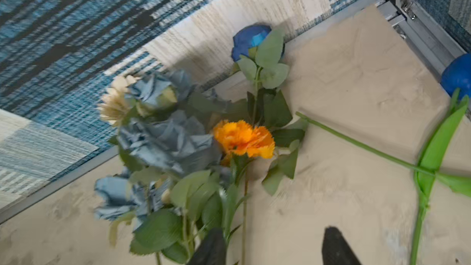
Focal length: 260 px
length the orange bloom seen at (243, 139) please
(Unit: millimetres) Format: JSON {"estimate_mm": 64}
